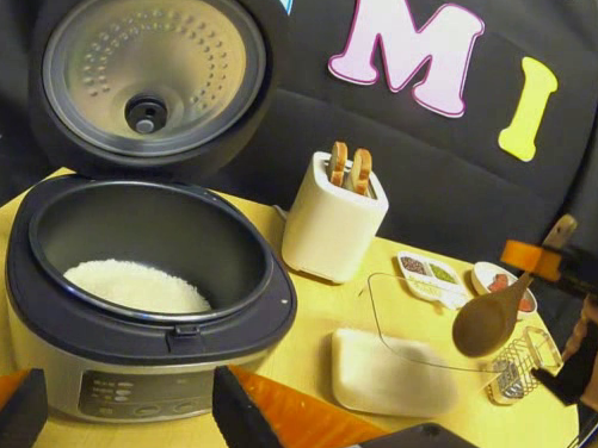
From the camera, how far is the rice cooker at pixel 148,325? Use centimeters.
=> roughly 22.1cm
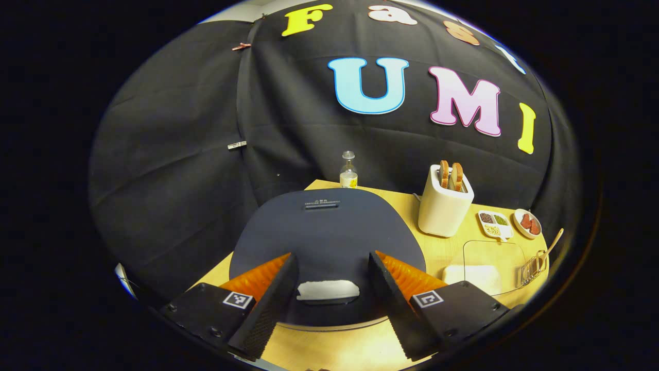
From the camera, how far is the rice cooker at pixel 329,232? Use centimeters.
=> roughly 19.2cm
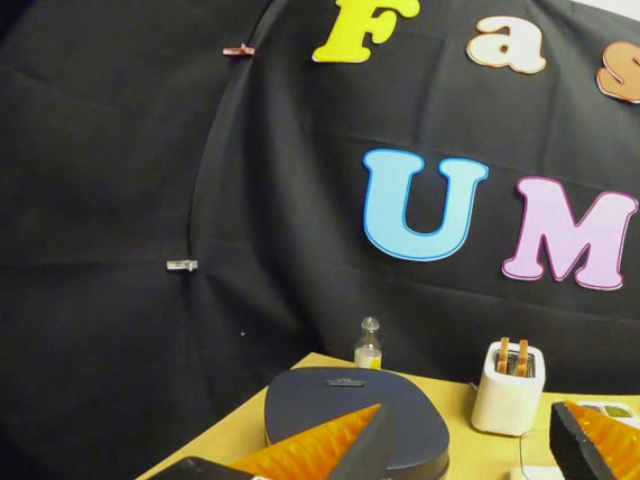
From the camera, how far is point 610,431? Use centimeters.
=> roughly 7.6cm
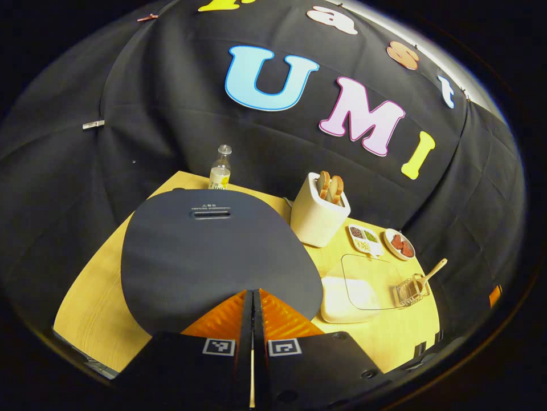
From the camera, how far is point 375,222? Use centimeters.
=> roughly 88.7cm
